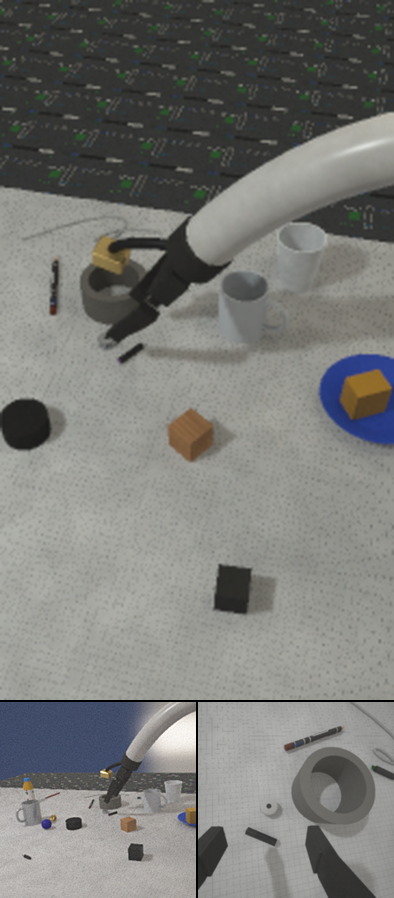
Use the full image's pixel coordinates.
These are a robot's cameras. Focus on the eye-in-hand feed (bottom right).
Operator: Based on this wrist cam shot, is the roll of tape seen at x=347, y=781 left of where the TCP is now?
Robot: Nope
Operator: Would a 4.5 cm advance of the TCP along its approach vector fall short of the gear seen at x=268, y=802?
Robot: Yep
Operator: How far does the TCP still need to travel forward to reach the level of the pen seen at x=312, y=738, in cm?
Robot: Roughly 14.2 cm
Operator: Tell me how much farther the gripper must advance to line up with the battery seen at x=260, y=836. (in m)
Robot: Roughly 0.041 m
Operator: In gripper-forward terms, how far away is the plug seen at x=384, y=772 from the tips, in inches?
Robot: Roughly 4.8 in
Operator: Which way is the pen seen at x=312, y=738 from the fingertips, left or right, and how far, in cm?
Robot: 7.1 cm to the right
